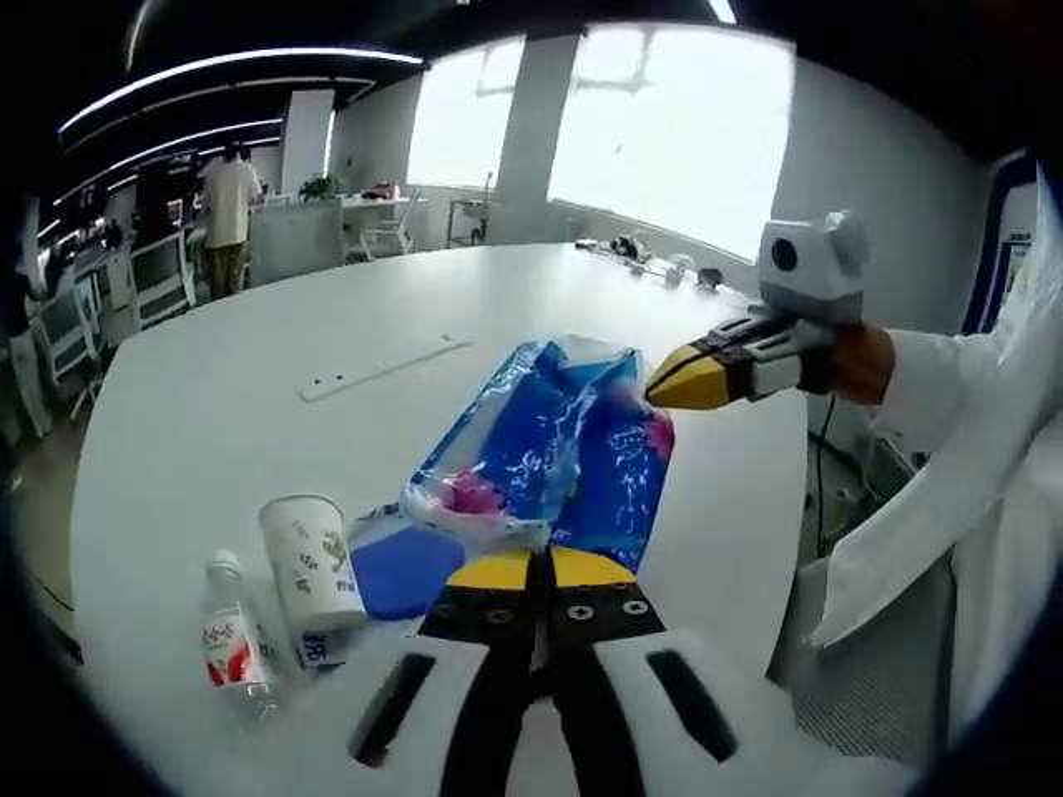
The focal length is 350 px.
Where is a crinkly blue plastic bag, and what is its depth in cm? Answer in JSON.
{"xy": [558, 452], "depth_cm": 14.4}
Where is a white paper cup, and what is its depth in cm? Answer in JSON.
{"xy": [301, 527], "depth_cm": 17.1}
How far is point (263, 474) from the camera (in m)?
0.271
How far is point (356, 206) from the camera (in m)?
2.542
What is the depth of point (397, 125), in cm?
342.1
